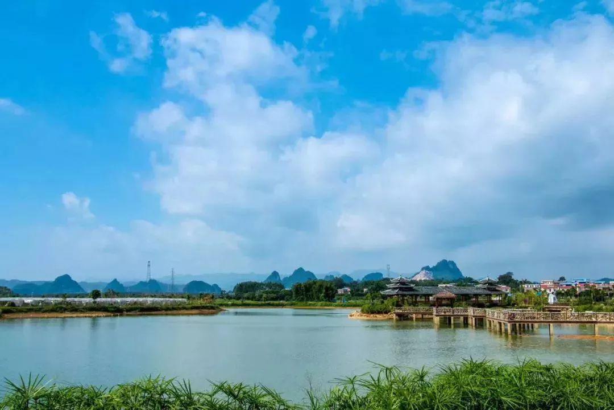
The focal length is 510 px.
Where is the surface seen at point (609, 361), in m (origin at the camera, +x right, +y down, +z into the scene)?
(11.10, 5.73, 18.59)

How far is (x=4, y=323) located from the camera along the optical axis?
4019cm

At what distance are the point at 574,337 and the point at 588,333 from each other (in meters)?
3.92

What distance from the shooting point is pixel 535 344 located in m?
25.2

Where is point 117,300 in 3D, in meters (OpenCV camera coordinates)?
(-22.96, 11.64, 61.50)

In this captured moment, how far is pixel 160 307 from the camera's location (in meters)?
57.2

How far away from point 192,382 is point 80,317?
38.9 meters

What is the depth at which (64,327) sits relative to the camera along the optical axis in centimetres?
3700

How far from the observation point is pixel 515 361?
1858 centimetres

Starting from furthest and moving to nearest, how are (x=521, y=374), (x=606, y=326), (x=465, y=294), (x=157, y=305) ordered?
1. (x=157, y=305)
2. (x=465, y=294)
3. (x=606, y=326)
4. (x=521, y=374)

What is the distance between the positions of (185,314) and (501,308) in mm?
33034

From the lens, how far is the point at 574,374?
27.9 ft

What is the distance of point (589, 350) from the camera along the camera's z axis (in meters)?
22.5

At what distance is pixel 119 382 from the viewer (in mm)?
15367

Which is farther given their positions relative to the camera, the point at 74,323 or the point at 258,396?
the point at 74,323

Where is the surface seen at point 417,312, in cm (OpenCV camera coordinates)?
(950, 930, 4372)

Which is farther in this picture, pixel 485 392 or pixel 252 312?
pixel 252 312

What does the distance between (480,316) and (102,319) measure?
32.5 metres

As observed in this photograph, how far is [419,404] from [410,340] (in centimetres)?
2143

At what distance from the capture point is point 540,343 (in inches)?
1004

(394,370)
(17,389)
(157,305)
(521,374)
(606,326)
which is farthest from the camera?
(157,305)

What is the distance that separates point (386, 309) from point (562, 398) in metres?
41.8

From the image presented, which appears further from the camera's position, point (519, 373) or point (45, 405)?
point (519, 373)
